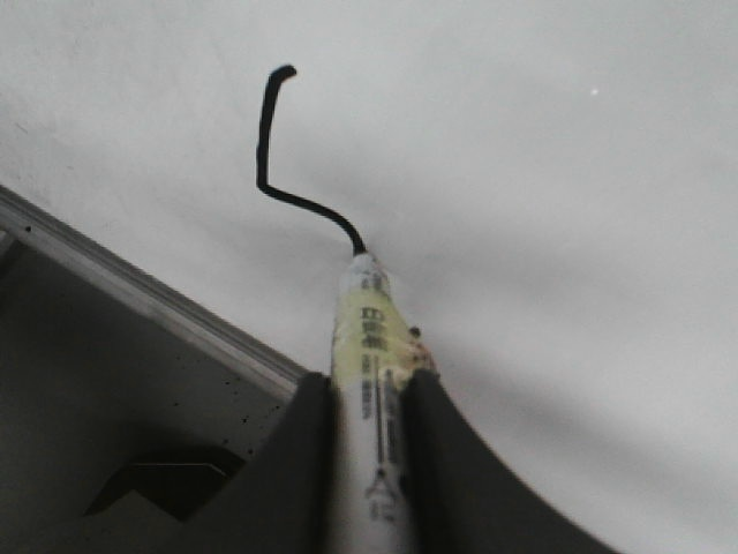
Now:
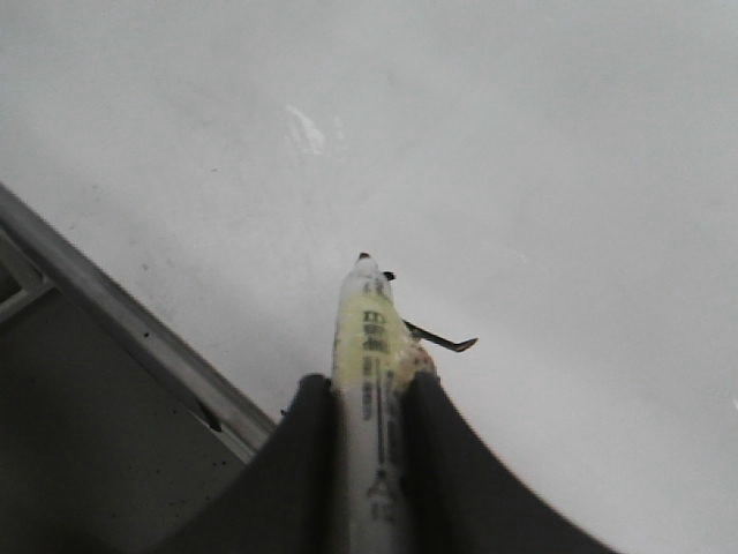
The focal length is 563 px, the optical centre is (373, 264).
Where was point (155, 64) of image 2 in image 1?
out of view
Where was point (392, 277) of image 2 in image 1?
[295, 68]
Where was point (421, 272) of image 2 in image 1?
[334, 49]
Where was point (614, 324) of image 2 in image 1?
[647, 55]
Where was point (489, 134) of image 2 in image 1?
out of view
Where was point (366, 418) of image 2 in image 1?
moved
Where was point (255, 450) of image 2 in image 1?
[193, 342]
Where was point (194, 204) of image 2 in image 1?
[13, 31]
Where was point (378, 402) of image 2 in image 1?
moved
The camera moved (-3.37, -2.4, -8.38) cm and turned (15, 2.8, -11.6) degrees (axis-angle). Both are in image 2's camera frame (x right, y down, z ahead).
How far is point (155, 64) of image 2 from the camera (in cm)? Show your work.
In image 1: out of view, so can't triangulate
Estimated depth ≈ 32.0 cm
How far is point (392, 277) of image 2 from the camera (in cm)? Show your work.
In image 1: (295, 68)
Lens distortion: small
Without the rotation = (295, 68) rotated by (-15, -2.8, 11.6) degrees = (297, 208)
Shift in x = 297 - 392 = -95 px
Pixels from centre = 297 - 373 = -76 px
Depth = (focal length * move right - pixels from centre * move ahead) / shift = (563 * (-3.37) - (-76) * (-8.38)) / (-95) = (-1897.31 - 636.88) / (-95) = -2534.19 / (-95) = 26.7 cm
